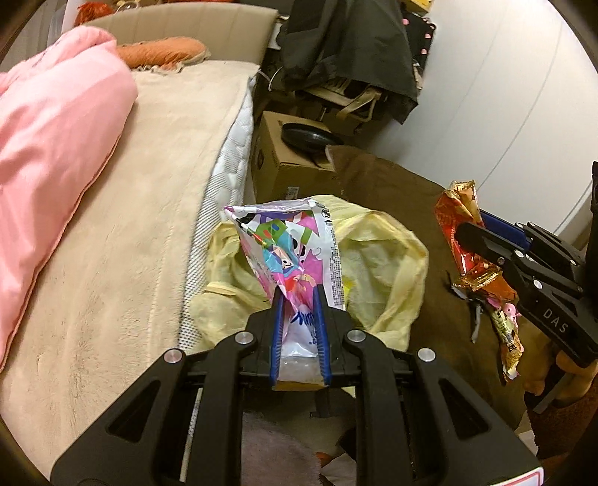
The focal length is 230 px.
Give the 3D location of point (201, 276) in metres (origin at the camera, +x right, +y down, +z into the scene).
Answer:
(-0.085, 0.034, 0.191)

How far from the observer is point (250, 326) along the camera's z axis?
0.087 metres

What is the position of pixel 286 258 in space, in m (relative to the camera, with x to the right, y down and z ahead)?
(-0.006, 0.011, 0.124)

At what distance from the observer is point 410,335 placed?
201 mm

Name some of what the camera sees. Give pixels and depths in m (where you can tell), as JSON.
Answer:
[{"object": "cardboard box", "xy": [284, 157], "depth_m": 0.715}, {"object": "open yellow plastic bag", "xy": [389, 269], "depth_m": 0.253}, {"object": "bed", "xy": [150, 187], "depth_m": 0.214}, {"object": "pink quilt", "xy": [49, 150]}]

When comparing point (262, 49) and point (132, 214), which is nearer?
point (132, 214)

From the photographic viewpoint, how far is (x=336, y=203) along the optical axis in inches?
11.24

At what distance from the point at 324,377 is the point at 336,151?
404 mm

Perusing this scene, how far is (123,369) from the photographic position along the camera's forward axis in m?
0.106

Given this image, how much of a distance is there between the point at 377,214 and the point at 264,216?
18.2 cm

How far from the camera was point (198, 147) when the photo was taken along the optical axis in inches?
11.36

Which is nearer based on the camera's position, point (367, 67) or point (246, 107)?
point (246, 107)

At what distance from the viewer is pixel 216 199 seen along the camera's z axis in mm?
263

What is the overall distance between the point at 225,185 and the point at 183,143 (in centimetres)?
9.7

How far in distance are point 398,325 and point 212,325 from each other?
16.4cm

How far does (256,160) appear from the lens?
987mm

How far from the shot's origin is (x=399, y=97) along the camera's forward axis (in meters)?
0.855

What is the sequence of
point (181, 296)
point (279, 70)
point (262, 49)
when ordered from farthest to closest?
point (279, 70), point (262, 49), point (181, 296)
